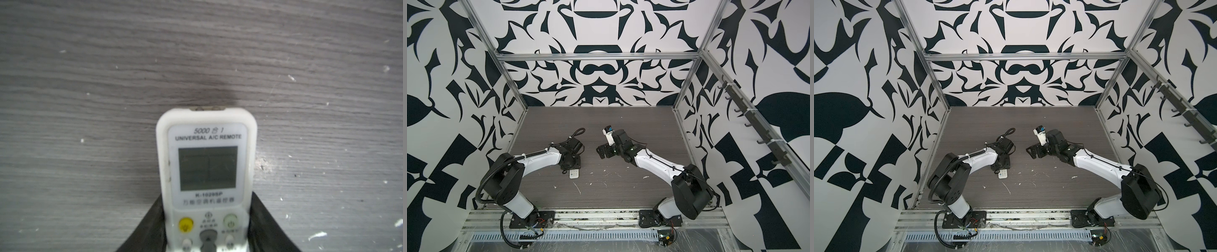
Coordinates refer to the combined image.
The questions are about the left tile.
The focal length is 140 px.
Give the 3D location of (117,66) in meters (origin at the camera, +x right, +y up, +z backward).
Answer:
(-0.049, 0.027, -0.076)

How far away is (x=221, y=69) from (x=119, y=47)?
0.056 metres

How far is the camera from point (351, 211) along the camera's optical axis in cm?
11.5

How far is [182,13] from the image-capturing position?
0.238ft

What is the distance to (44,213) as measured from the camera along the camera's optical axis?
9.5 centimetres

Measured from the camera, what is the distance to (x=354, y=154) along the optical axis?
0.101 m

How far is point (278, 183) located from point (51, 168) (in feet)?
0.494

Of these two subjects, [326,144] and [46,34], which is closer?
[46,34]

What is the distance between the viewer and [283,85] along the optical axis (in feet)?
0.280

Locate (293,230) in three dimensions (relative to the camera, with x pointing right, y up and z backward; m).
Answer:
(0.072, -0.084, -0.115)

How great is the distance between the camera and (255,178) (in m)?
0.100

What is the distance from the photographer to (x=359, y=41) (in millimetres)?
82

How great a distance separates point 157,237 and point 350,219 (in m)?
0.153

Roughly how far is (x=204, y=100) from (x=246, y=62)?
32 mm

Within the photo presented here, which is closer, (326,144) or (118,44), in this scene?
(118,44)

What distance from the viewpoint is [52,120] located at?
3.18 inches
